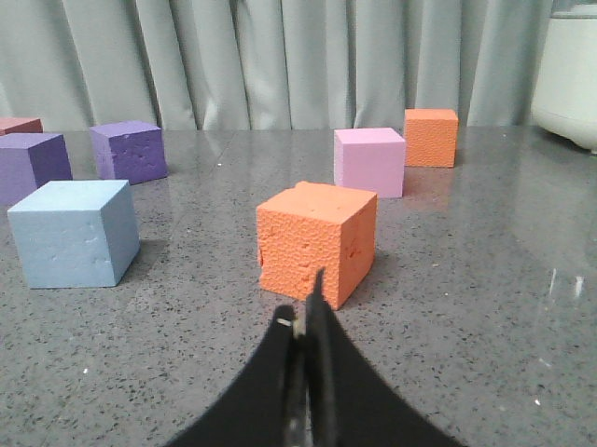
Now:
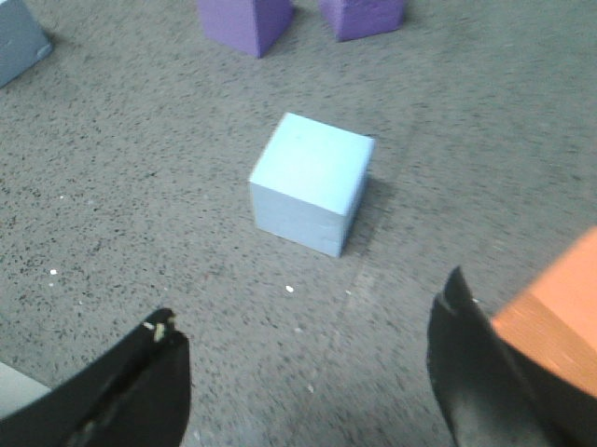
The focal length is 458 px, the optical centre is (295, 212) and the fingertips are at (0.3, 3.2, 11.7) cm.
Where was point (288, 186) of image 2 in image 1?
[47, 207]
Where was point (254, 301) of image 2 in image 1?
[21, 332]
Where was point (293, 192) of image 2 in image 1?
[51, 208]
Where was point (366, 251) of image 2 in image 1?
[144, 277]
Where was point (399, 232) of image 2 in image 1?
[176, 260]
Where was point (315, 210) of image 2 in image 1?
[76, 219]
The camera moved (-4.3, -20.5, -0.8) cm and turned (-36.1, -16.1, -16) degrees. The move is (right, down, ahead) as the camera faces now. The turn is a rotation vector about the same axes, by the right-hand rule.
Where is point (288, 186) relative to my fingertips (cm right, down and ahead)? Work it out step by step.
In image 1: (47, 207)
Lens distortion: small
Corrected for the turn = (47, 207) rotated by (36.1, 16.1, 16) degrees = (210, -176)
Shift in y = -176 - 186 = -362 px
Pixels from centre = -176 - 212 = -388 px
Depth = (focal length * move down - pixels from centre * move ahead) / shift = (458 * (-20.5) - (-388) * (-0.8)) / (-362) = (-9389 - 310.4) / (-362) = -9699.4 / (-362) = 26.8 cm
Right of the camera = (x - centre x) * depth / focal length = (288 - 295) * 26.8 / 458 = -0.4 cm
Down from the camera = (y - centre y) * depth / focal length = (186 - 212) * 26.8 / 458 = -1.5 cm
Offset = (right, down, depth) - fingertips = (-0.4, -1.5, 26.8) - (0.3, 3.2, 11.7) = (-0.7, -4.7, 15.1) cm
Would closing now pinch that exact spot? no
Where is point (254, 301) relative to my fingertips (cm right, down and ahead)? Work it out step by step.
In image 1: (21, 332)
Lens distortion: small
Corrected for the turn = (21, 332) rotated by (36.1, 16.1, 16) degrees = (181, -25)
Shift in y = -25 - 301 = -326 px
Pixels from centre = -25 - 212 = -237 px
Depth = (focal length * move down - pixels from centre * move ahead) / shift = (458 * (-20.5) - (-237) * (-0.8)) / (-326) = (-9389 - 189.6) / (-326) = -9578.6 / (-326) = 29.4 cm
Right of the camera = (x - centre x) * depth / focal length = (254 - 295) * 29.4 / 458 = -2.6 cm
Down from the camera = (y - centre y) * depth / focal length = (301 - 212) * 29.4 / 458 = 5.7 cm
Offset = (right, down, depth) - fingertips = (-2.6, 5.7, 29.4) - (0.3, 3.2, 11.7) = (-2.9, 2.5, 17.7) cm
Would closing now pinch that exact spot? no
